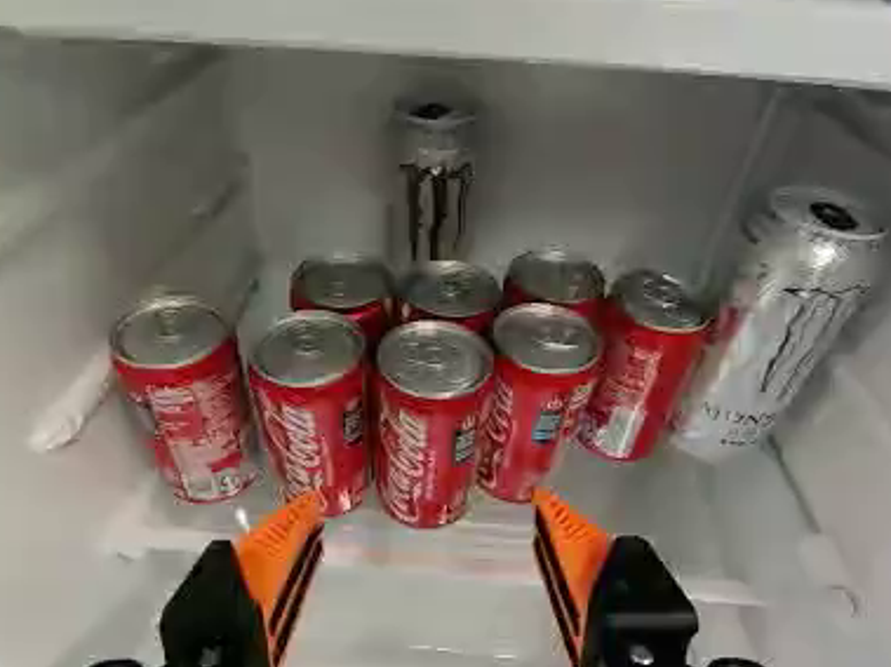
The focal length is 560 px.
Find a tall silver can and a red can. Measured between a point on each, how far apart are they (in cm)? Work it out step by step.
Tall silver can: pixel (784, 325), depth ≈ 27.8 cm
Red can: pixel (186, 405), depth ≈ 26.3 cm
Gap in the image plane ≈ 29.3 cm
Depth gap = 27.8 - 26.3 = 1.5 cm
Total distance = √(gap in the image plane² + depth gap²) = √(29.3² + 1.5²) = 29.3 cm
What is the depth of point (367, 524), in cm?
30.9
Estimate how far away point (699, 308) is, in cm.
29.8
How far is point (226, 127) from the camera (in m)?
0.385
